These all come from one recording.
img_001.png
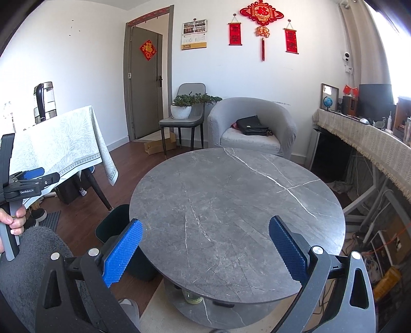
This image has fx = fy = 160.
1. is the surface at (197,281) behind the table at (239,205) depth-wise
No.
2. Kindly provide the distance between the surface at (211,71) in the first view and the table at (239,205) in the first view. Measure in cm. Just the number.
172.0
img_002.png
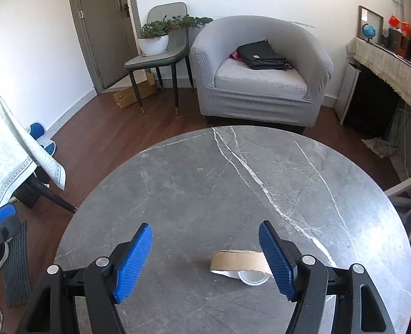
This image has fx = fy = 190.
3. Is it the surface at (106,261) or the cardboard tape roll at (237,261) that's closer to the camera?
surface at (106,261)
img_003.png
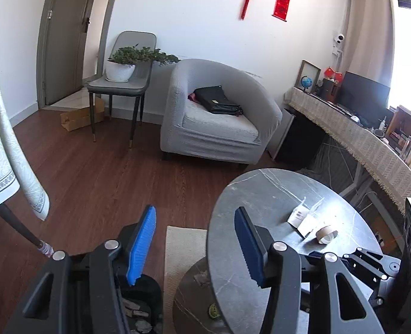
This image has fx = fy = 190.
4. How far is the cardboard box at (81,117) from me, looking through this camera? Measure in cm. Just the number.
131.7
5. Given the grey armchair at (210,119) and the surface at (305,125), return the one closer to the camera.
grey armchair at (210,119)
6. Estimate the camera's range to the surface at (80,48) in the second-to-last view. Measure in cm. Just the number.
141.9
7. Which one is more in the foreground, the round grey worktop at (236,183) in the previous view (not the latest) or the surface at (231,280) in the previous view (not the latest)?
surface at (231,280) in the previous view (not the latest)
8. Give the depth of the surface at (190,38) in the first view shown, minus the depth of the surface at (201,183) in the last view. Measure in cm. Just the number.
21.6
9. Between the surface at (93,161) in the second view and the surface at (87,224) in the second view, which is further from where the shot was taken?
surface at (93,161) in the second view
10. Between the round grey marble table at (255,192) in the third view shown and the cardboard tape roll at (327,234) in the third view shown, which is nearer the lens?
cardboard tape roll
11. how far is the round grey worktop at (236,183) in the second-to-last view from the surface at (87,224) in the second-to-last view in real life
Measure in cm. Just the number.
19.9
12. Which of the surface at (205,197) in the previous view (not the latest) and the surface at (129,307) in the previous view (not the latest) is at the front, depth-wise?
surface at (129,307) in the previous view (not the latest)
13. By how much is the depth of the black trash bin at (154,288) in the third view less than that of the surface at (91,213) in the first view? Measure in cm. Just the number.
52.8
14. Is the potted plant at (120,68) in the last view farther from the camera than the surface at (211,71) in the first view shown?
No.
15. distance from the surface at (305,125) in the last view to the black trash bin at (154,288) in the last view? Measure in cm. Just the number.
163.8
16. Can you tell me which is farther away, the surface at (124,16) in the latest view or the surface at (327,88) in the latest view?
surface at (327,88) in the latest view
